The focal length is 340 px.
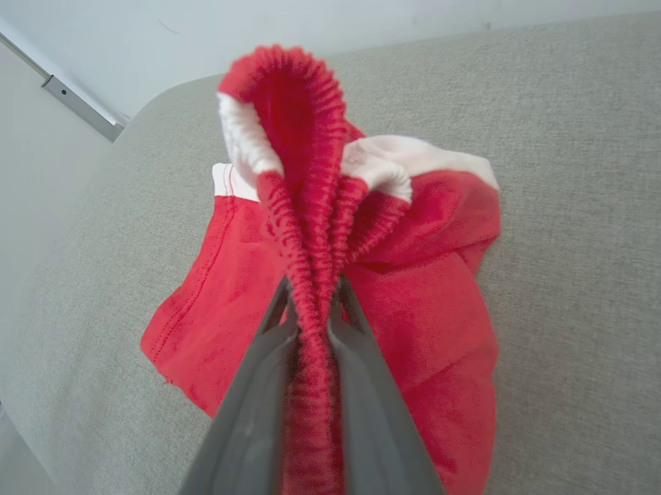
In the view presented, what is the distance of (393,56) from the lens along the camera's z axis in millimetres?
265

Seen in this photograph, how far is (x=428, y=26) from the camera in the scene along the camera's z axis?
41.1 cm

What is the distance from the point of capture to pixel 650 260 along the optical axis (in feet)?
0.42

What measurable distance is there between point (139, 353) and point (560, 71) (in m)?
0.32

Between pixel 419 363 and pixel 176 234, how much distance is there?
0.726ft

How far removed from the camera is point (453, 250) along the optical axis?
0.469 feet

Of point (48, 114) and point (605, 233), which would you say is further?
point (48, 114)

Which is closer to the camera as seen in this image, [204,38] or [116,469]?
[116,469]

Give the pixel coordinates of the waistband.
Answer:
(305, 172)

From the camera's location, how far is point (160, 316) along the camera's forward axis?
20.4 cm

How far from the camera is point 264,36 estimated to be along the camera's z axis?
0.52m

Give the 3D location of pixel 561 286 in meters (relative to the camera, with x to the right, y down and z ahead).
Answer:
(0.094, 0.016, 0.137)

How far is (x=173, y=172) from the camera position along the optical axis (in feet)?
1.05

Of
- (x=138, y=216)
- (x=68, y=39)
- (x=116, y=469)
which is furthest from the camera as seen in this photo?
(x=68, y=39)

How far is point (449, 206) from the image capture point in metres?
0.13

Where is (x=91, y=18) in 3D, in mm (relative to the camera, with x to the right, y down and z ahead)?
(-457, -438, 607)

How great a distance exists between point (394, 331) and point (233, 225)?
138 mm

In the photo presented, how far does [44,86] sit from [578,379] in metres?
1.08
